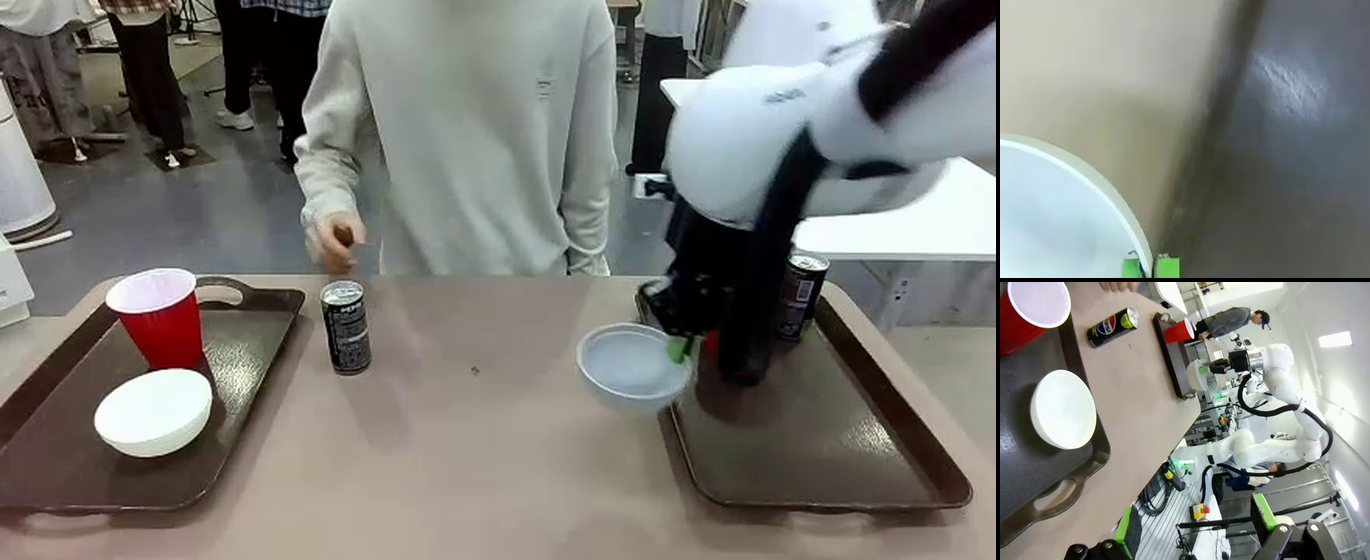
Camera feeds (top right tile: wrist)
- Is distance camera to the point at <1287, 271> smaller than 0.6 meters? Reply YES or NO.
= YES.
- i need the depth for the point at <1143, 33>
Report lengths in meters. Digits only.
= 0.262
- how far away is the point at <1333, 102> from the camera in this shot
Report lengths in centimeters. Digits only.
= 26.6
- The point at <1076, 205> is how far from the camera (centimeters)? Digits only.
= 16.3
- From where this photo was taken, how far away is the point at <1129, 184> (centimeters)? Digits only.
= 28.4
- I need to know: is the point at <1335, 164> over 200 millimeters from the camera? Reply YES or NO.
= YES.
